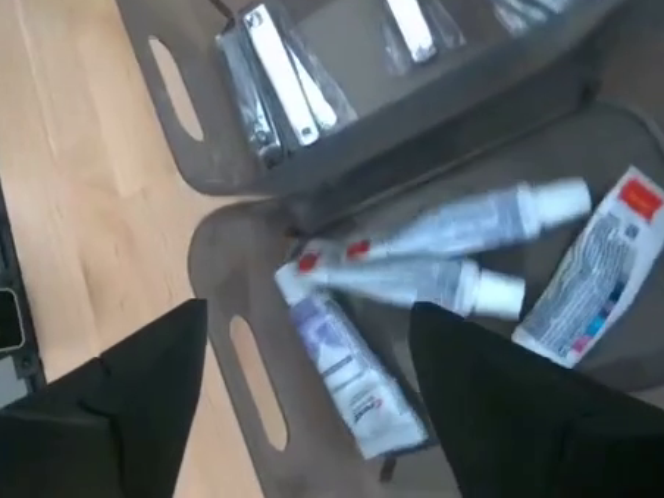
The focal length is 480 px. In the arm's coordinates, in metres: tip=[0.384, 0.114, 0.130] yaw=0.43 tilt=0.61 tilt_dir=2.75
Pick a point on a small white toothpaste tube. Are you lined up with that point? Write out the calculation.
Small white toothpaste tube: pixel (639, 218)
Where the gripper would land if lowered straight down: (415, 294)
Error right in the image ~ 0.091 m
Error up in the image ~ 0.032 m
Image right, in the arm's axes = (cos(yaw), sin(yaw)) = (cos(0.43), sin(0.43)) = (0.909, 0.417)
Image up, in the arm's axes = (-sin(yaw), cos(yaw)) = (-0.417, 0.909)
Move = error right * image right + error up * image up = 0.091 * (0.909, 0.417) + 0.032 * (-0.417, 0.909) = (0.069, 0.067) m
Target = tip + move = (0.384, 0.114) + (0.069, 0.067) = (0.453, 0.181) m
Length of the move = sqrt(0.069**2 + 0.067**2) = 0.096 m
Lined up (within 0.02 m)? 0.096 >= 0.02, so no
